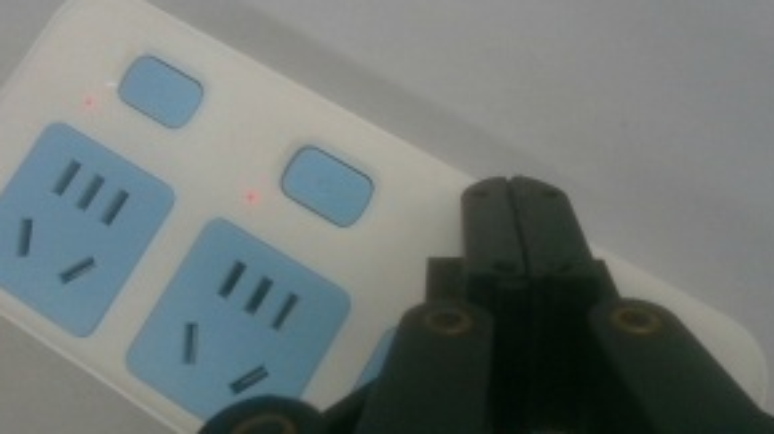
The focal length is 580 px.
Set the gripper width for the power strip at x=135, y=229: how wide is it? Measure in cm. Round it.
Roughly 7 cm
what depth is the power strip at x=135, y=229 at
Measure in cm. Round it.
Roughly 12 cm
